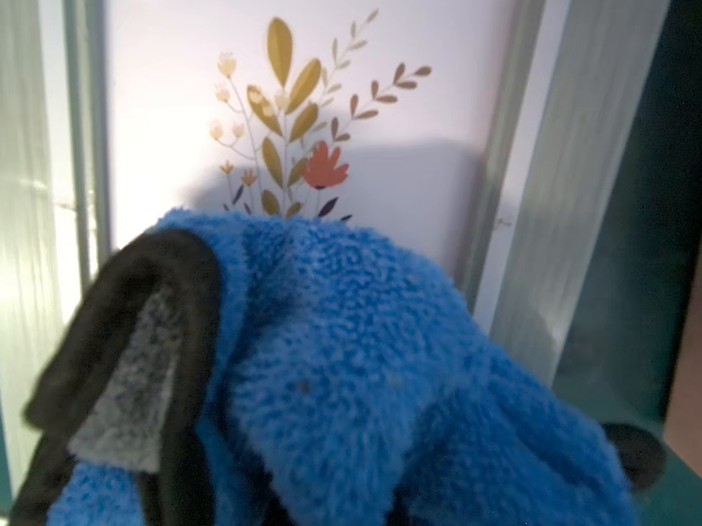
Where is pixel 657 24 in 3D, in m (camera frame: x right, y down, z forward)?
(0.077, -0.056, 0.093)

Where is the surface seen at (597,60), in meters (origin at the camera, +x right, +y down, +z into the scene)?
(0.062, -0.049, 0.093)

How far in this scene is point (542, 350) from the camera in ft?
0.393

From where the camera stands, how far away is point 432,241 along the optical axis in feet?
0.348

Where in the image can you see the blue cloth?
(361, 365)

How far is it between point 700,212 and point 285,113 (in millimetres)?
120

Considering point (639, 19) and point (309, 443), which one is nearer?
point (309, 443)

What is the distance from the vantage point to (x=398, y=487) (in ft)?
0.243

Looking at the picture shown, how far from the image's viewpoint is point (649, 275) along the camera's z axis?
11.5 centimetres

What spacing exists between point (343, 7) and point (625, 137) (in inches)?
3.22

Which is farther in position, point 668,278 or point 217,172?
point 668,278

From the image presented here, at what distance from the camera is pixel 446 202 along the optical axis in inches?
4.02

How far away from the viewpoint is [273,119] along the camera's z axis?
9.2 centimetres

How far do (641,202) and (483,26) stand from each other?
65mm

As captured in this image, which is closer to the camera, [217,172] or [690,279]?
[217,172]

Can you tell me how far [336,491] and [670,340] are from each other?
0.121 metres

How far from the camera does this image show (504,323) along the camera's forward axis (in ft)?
0.379

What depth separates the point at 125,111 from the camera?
3.46 inches
